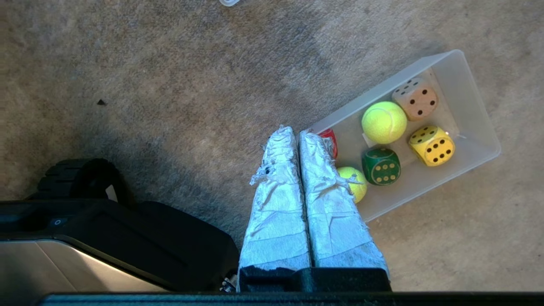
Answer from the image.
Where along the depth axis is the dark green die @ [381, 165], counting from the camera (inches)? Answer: ~17 in
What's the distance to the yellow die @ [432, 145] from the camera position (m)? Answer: ~0.42 m
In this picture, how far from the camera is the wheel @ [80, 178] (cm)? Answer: ~41 cm
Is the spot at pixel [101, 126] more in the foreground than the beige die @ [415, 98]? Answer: No
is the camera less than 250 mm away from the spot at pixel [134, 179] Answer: No
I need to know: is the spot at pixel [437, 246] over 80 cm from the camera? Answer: No
